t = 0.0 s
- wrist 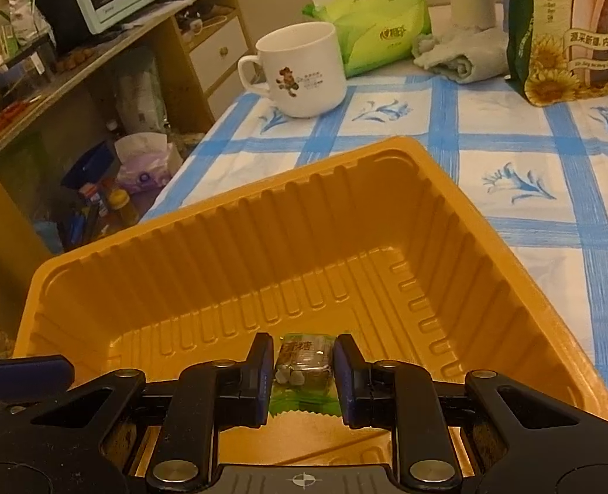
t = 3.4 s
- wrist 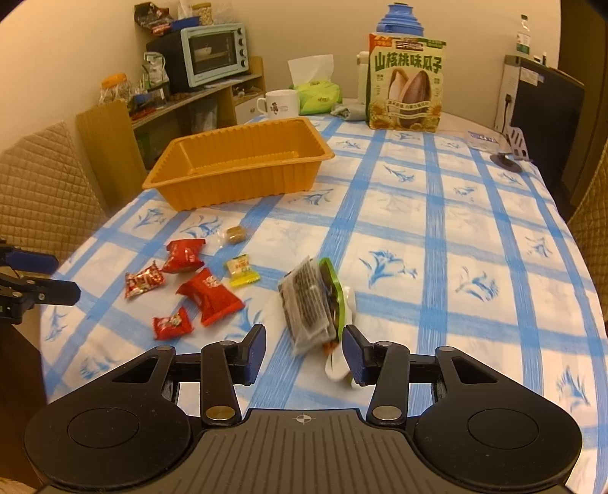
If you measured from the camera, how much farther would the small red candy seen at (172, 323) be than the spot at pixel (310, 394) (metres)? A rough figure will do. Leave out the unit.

0.03

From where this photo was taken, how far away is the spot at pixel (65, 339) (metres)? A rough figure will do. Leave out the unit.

0.24

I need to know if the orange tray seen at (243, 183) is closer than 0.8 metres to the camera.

yes

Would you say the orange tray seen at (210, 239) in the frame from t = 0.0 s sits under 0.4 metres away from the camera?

yes

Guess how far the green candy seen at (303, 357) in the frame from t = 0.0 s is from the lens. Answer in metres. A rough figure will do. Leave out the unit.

0.13

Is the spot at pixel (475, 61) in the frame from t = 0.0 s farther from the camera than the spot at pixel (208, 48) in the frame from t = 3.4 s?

no

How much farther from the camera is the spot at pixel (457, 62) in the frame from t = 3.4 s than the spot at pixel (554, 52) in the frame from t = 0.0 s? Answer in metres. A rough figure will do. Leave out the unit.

0.56

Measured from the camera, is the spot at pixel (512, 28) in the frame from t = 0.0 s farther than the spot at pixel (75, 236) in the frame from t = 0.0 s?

no

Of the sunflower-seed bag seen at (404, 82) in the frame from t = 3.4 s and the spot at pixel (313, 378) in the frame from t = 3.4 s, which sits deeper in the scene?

sunflower-seed bag seen at (404, 82) in the frame from t = 3.4 s

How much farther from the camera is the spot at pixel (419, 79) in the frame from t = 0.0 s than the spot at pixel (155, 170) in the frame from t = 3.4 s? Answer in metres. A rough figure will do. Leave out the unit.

0.07

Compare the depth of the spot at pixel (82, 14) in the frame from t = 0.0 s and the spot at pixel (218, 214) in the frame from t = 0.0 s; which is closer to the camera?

spot at pixel (218, 214) in the frame from t = 0.0 s

